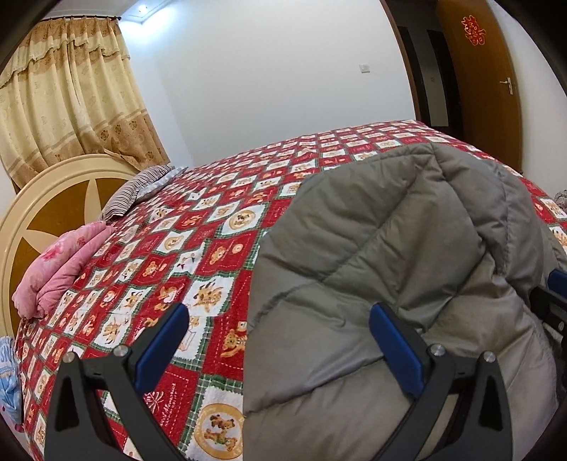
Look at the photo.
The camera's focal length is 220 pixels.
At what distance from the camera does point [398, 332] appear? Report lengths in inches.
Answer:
Around 3.1 in
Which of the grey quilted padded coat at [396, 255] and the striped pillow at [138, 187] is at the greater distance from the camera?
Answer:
The striped pillow
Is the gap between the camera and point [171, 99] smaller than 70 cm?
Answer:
No
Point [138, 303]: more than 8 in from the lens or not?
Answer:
Yes
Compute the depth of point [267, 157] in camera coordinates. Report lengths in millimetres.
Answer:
Around 875 mm
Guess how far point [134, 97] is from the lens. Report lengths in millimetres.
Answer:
Around 1268 mm
